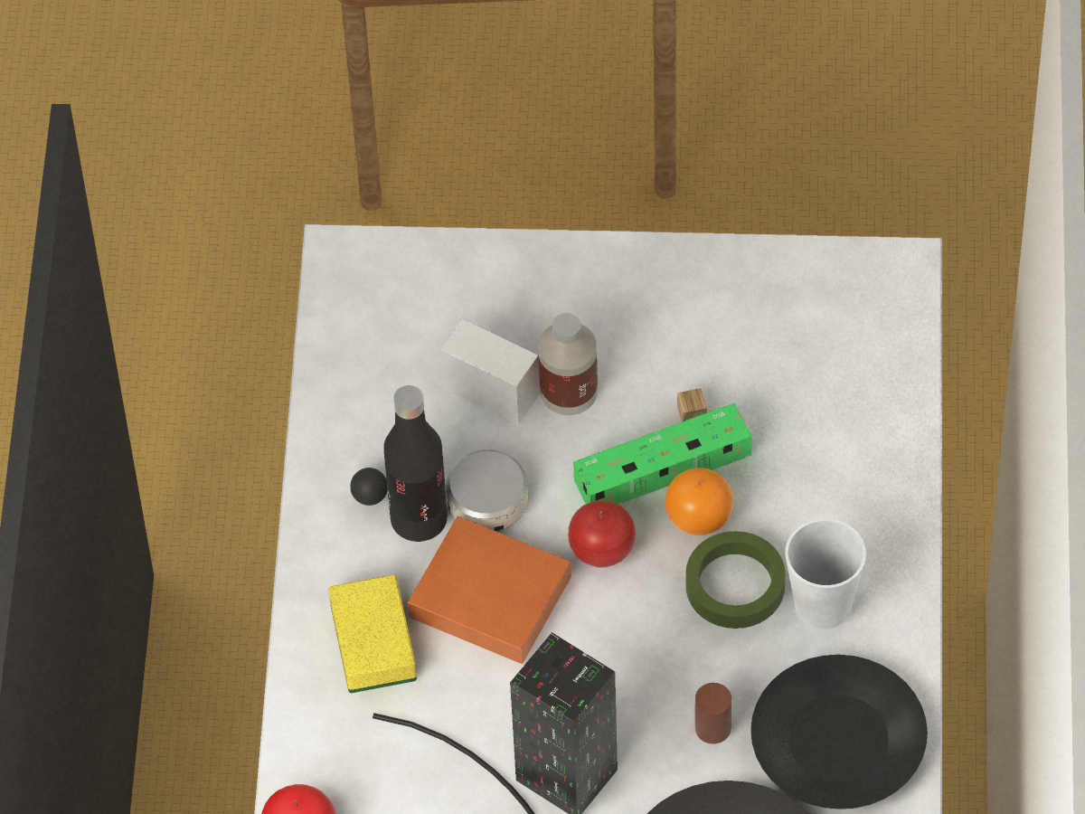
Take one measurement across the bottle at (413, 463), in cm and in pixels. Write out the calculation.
Actual size ≈ 5.8 cm
Endpoints: (386, 465), (442, 461)
Apparent size = sqrt((442 - 386)^2 + (465 - 461)^2) = 56 px
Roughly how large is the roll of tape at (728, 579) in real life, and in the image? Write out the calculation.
Actual size ≈ 10.3 cm
Endpoints: (685, 579), (785, 579)
Apparent size = 785 - 685 = 100 px
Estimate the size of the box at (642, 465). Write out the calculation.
Actual size ≈ 19.0 cm
Endpoints: (579, 489), (746, 428)
Apparent size = sqrt((746 - 579)^2 + (489 - 428)^2) = 178 px
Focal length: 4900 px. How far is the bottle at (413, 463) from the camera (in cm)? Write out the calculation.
Depth = focal length * actual size / apparent size = 4900 * 5.8 / 56 = 507.5 cm
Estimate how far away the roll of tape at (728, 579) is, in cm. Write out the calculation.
Depth = focal length * actual size / apparent size = 4900 * 10.3 / 100 = 504.7 cm
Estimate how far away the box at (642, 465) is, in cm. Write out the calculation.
Depth = focal length * actual size / apparent size = 4900 * 19.0 / 178 = 523.0 cm
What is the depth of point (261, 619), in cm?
598.7
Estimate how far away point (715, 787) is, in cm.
494.4
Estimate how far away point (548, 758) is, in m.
4.88
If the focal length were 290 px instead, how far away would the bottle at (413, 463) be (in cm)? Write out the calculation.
Depth = focal length * actual size / apparent size = 290 * 5.8 / 56 = 30.0 cm
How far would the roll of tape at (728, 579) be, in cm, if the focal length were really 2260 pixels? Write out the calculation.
Depth = focal length * actual size / apparent size = 2260 * 10.3 / 100 = 232.8 cm
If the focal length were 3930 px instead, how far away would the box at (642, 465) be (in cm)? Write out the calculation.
Depth = focal length * actual size / apparent size = 3930 * 19.0 / 178 = 419.5 cm
